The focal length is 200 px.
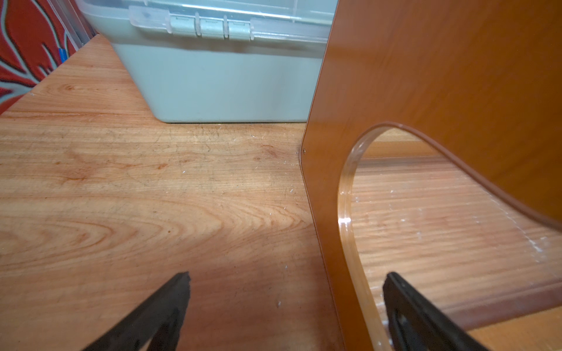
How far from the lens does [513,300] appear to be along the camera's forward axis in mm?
164

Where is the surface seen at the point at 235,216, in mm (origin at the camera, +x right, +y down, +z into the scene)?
(-44, 40, 177)

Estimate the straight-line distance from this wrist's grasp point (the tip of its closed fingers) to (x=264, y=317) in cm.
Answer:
6.2

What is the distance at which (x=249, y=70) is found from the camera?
18.8cm

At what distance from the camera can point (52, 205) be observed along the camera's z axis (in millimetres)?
162

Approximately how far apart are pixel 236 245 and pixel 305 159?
0.100 m

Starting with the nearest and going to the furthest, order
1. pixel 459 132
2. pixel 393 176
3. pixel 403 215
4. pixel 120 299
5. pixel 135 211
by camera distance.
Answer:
pixel 459 132
pixel 120 299
pixel 135 211
pixel 403 215
pixel 393 176

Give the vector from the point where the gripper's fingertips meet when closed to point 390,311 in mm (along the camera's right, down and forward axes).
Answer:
(43, 4, -15)

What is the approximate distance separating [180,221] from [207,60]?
0.134m

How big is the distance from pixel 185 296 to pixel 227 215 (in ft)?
0.285

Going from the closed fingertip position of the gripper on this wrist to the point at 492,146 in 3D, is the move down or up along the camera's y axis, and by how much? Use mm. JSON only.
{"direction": "up", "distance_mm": 56}

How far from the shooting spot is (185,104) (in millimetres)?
210

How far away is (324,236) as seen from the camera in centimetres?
15.9

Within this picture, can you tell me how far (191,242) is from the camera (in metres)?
0.159

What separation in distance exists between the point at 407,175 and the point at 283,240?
0.169 metres

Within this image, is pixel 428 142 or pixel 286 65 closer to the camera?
pixel 428 142

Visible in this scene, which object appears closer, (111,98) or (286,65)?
(286,65)

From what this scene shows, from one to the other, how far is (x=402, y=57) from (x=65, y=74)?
402mm

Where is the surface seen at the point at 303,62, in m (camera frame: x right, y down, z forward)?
(0.018, -0.096, 0.189)

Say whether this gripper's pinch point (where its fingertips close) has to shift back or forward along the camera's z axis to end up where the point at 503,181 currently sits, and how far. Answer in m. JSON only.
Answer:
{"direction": "back", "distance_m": 0.045}

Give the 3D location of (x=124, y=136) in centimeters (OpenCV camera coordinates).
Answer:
(-17.5, -3.4, 21.6)

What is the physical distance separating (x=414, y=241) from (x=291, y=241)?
4.64 inches

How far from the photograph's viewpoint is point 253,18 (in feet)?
0.496

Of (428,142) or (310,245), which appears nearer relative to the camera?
(428,142)

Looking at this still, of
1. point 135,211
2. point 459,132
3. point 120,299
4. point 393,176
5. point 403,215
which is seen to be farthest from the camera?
point 393,176

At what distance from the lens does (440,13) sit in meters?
0.065

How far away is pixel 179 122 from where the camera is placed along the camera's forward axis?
23.7cm
